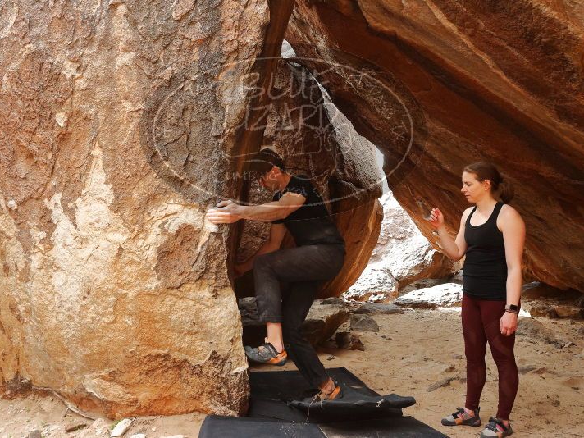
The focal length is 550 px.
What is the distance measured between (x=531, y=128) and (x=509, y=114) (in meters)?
0.18

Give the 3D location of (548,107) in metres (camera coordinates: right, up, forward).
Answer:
(1.55, 0.67, 3.32)

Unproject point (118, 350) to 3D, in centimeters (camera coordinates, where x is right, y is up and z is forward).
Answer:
(-93, -70, 291)

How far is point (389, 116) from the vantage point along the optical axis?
537 cm

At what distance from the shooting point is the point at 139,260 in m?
2.90

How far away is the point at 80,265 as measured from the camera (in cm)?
295

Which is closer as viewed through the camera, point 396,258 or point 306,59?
point 306,59

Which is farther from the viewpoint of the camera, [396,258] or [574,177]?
[396,258]

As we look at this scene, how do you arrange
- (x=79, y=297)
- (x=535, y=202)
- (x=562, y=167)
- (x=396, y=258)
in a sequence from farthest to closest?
(x=396, y=258) → (x=535, y=202) → (x=562, y=167) → (x=79, y=297)

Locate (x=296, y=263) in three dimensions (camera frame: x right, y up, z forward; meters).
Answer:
(0.03, -0.25, 3.10)

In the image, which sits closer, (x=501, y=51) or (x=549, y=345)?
(x=501, y=51)

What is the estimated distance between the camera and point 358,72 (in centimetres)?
510

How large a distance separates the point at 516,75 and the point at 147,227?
2.30m

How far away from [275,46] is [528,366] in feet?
9.36

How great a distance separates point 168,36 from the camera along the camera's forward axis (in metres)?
3.00

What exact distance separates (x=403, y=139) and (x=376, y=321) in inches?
74.8

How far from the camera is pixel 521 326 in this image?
4.97 metres

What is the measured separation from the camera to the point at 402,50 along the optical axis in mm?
4181

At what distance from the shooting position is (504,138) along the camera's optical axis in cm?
429

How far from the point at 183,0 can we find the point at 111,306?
1.72 m

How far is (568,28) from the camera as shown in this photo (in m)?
2.68

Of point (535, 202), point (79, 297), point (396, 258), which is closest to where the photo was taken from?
point (79, 297)

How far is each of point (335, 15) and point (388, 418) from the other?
3226mm
